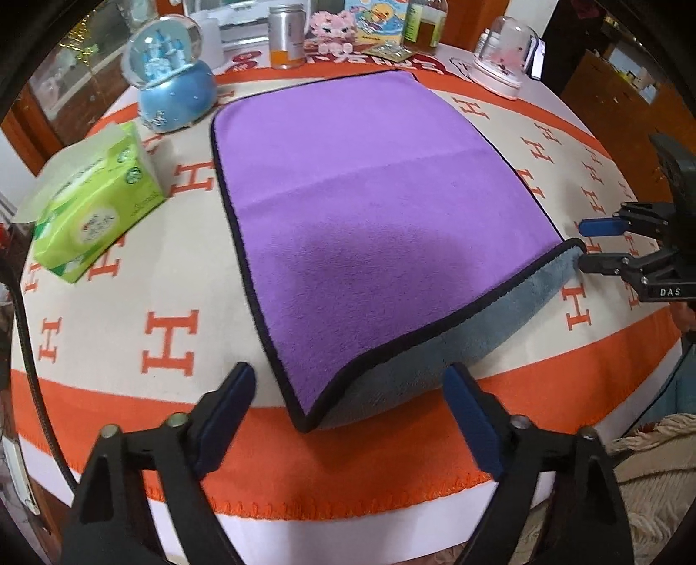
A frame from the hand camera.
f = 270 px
pixel (210, 117)/pixel (415, 440) farther from lens:
Pixel (210, 117)
estimated depth of pixel (229, 470):
0.126 m
pixel (334, 136) / pixel (399, 214) distance:
0.103 m
closer to camera (pixel (528, 340) vs pixel (334, 136)):
Pixel (528, 340)
pixel (524, 463) depth (from camera):
0.049 m
distance from camera to pixel (399, 214):
0.190 m
pixel (210, 117) ↔ pixel (524, 463) distance:
0.371 m
